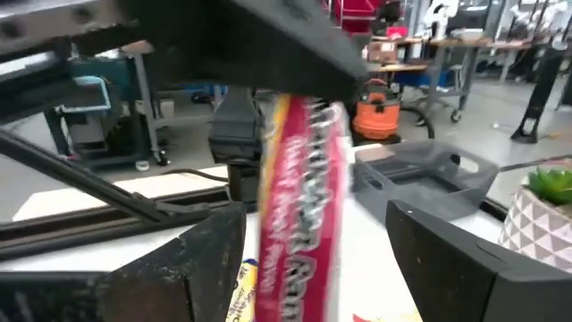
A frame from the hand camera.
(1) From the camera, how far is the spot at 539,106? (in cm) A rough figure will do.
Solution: approx. 287 cm
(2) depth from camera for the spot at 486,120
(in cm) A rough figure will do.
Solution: approx. 352 cm
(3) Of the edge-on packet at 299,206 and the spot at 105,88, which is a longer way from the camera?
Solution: the spot at 105,88
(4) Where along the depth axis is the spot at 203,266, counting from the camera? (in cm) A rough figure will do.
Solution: approx. 7 cm
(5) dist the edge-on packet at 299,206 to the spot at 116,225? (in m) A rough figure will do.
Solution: approx. 0.40 m
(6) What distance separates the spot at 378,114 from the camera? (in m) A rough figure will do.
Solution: approx. 2.79 m
